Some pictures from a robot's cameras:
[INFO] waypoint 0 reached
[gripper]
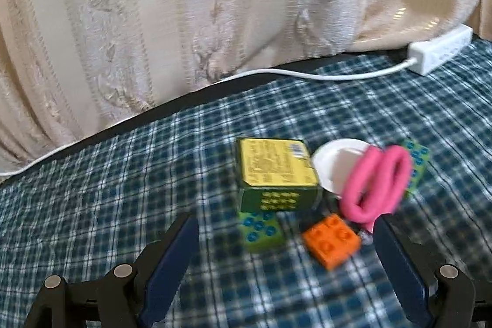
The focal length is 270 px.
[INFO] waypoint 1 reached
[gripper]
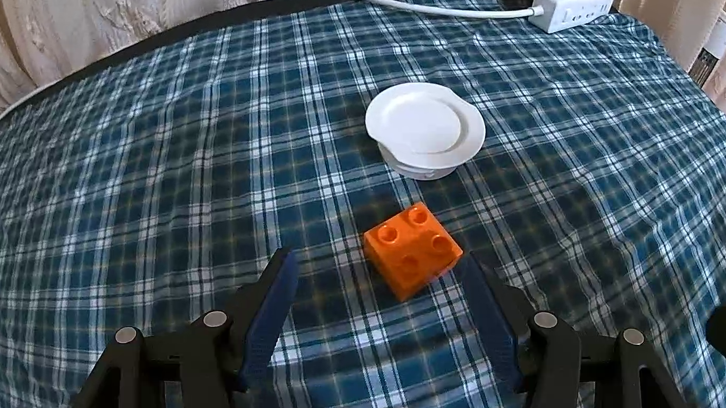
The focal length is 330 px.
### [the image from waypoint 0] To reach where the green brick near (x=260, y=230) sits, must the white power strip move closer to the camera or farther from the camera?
closer

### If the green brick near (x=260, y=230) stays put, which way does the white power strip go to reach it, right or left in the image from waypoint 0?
left

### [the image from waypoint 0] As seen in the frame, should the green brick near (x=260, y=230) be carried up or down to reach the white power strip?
up

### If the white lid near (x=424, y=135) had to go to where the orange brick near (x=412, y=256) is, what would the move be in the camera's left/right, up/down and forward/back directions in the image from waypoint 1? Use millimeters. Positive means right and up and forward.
(-10, -54, -40)

